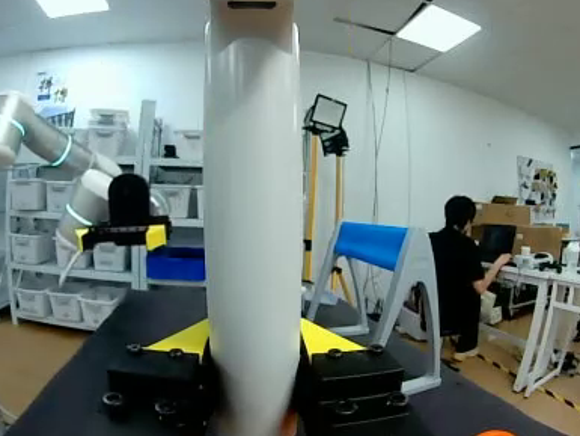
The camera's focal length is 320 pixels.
Query: When you look at this picture and think about how far things are from the camera, which would you say is nearer, the point at (485, 50) or the point at (482, 122)?
Result: That would be the point at (485, 50).
Query: Is the point at (493, 100) nearer than 20 feet to the camera or not?
Result: Yep.
Query: depth from camera for the point at (187, 36)
(Unit: feet) Roughly is fine.
Result: 8 feet, roughly.
Query: From the camera, how far is the point at (187, 12) in feet? Roughly is fine.
Result: It's roughly 7 feet from the lens.
